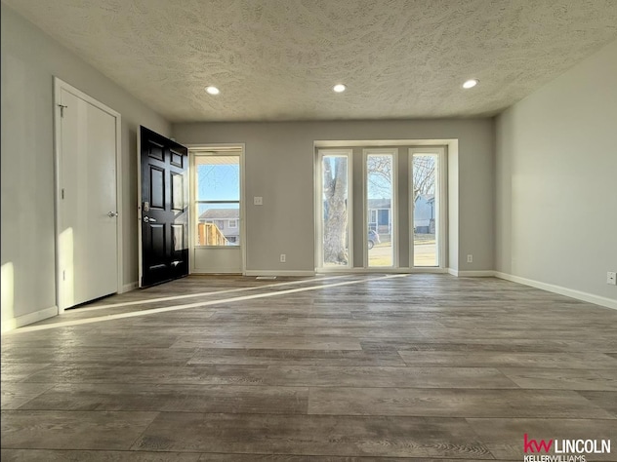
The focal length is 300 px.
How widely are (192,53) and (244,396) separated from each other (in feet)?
9.78

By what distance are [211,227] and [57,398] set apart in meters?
3.76

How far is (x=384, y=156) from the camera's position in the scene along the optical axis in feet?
16.7

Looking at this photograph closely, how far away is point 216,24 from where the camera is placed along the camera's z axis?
8.20 feet

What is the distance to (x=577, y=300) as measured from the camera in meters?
3.05

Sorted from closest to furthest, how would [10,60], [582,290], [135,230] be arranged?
[10,60]
[582,290]
[135,230]

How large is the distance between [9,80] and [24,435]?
2.52 m

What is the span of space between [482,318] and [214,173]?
13.9 feet

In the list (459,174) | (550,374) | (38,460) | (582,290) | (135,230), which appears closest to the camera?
(38,460)

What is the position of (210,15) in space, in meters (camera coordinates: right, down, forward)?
(-0.77, -1.71, 2.39)

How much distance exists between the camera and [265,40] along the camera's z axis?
271 cm

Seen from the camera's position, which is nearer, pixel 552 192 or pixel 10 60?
pixel 10 60

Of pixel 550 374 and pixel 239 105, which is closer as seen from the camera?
pixel 550 374

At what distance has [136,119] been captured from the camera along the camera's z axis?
12.8 ft

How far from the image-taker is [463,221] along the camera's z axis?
4641mm

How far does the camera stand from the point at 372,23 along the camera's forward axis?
2.50m

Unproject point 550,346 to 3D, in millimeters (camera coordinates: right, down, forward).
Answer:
(1504, 720, 1882)

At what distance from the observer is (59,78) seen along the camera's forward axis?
2743 millimetres

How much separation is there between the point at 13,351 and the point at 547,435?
2.81 meters

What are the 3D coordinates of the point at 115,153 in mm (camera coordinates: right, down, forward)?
(-2246, -905, 3536)

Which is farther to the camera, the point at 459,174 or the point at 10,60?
the point at 459,174

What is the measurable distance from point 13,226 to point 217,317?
1665 millimetres

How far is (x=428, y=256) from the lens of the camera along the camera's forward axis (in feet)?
16.6
